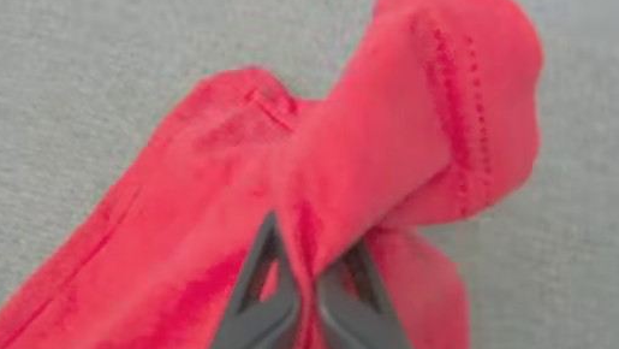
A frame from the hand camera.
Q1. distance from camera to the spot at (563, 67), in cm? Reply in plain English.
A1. The spot at (563, 67) has a depth from the camera of 27.6 centimetres.

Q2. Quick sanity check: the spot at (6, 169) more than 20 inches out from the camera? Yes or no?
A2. no

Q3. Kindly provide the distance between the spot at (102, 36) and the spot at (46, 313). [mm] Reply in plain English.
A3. distance from the spot at (102, 36) to the spot at (46, 313) is roughly 131 millimetres

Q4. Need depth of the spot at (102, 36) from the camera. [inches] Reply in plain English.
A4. The z-distance from the camera to the spot at (102, 36) is 10.9 inches.

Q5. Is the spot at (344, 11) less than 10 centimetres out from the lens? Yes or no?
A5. no

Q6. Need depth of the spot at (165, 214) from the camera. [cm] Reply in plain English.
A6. Seen from the camera, the spot at (165, 214) lies at a depth of 23.2 centimetres.

